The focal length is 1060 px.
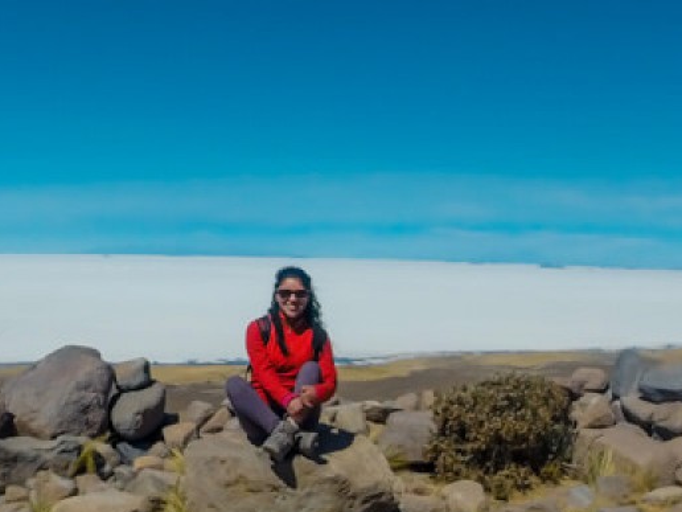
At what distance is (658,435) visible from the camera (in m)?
11.2

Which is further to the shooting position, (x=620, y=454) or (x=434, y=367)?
(x=434, y=367)

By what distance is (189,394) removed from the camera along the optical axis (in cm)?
1729

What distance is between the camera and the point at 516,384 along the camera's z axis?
10299 millimetres

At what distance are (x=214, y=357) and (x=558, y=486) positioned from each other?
14.7 meters

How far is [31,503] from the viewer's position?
8.91 metres

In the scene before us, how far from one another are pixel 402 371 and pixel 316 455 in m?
13.5

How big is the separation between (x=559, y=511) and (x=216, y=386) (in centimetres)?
1001

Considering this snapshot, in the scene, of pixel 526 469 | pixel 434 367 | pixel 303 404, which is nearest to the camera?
pixel 303 404

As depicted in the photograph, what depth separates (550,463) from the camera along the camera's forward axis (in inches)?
396

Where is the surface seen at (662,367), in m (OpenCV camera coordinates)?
(3.40, 1.20, 11.63)

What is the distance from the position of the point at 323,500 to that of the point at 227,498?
0.72 metres

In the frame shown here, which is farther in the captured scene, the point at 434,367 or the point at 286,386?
the point at 434,367

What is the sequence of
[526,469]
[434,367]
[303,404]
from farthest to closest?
[434,367] → [526,469] → [303,404]

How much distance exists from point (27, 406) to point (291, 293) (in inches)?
138

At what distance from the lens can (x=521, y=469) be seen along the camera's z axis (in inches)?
384

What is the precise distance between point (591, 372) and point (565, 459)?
2.09 meters

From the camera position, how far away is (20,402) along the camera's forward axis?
10164mm

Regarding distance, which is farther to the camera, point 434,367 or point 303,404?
point 434,367

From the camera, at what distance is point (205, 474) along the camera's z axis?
26.3ft

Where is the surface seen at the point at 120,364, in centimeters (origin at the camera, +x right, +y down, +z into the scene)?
(-231, 114, 1091)

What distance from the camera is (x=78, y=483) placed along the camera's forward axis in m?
9.38

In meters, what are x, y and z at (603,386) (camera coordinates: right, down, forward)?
(2.90, 1.48, 12.11)
